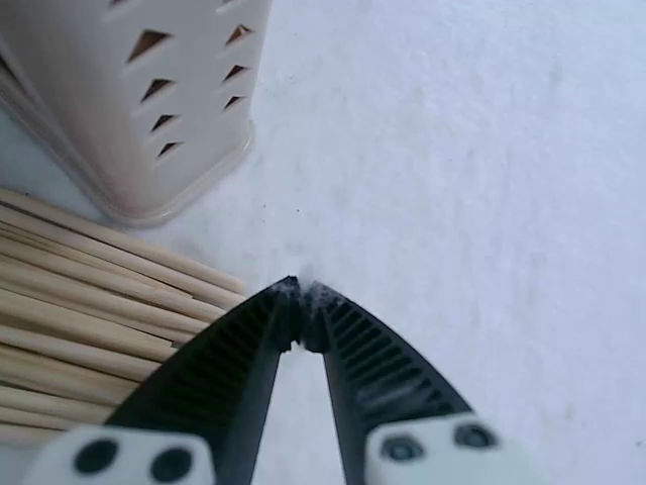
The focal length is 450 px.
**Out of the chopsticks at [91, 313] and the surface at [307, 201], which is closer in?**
The chopsticks at [91, 313].

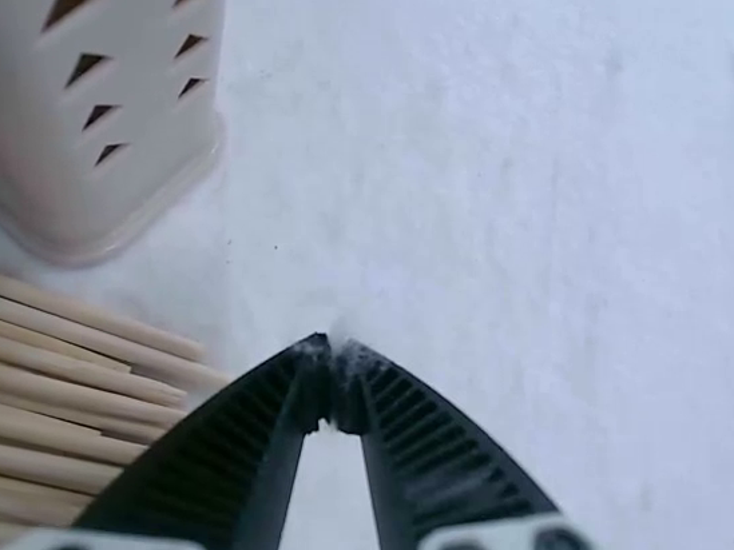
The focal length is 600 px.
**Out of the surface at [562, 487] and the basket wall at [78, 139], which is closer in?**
The basket wall at [78, 139].

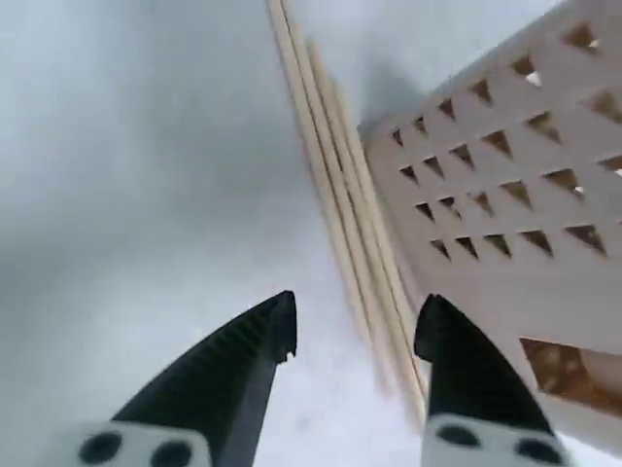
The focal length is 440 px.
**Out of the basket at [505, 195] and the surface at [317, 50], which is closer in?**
The basket at [505, 195].

